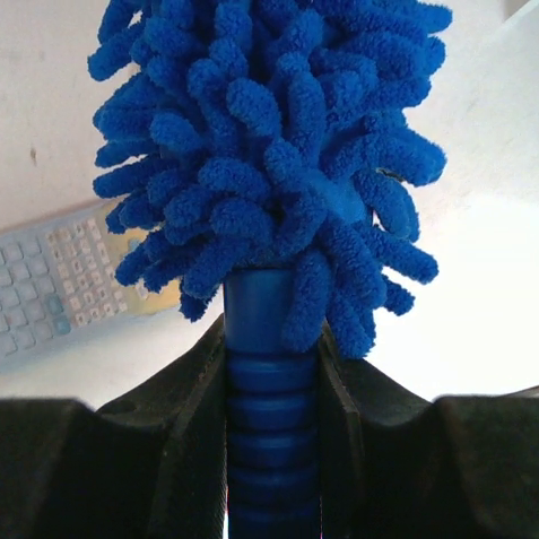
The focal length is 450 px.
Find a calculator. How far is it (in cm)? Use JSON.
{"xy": [44, 290], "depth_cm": 27.0}
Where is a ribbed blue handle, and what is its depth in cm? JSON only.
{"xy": [272, 468], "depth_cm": 10.3}
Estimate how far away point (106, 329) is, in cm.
27.8
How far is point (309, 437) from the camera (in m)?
0.106
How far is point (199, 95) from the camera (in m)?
0.096
